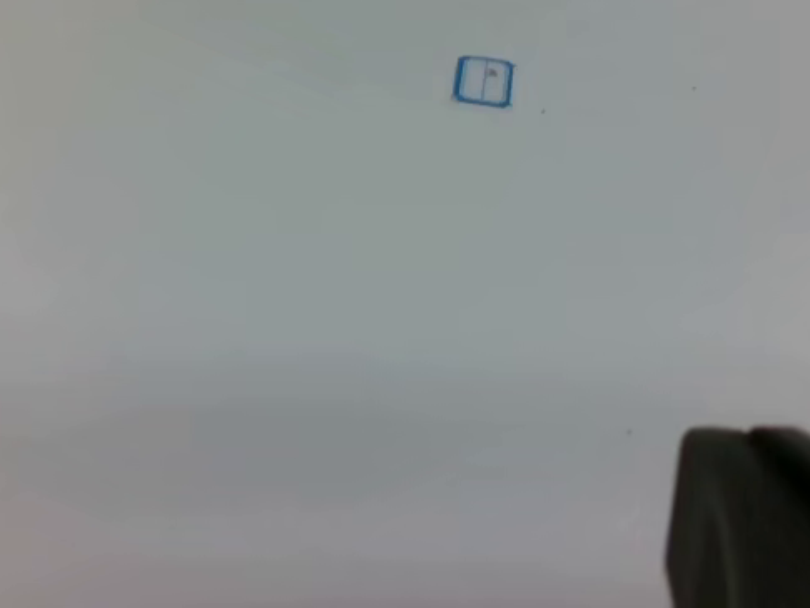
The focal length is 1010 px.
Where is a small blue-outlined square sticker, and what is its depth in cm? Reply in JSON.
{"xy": [483, 82], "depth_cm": 48.3}
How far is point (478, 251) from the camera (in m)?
0.394
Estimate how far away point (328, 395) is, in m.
0.331
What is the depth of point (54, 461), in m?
0.299
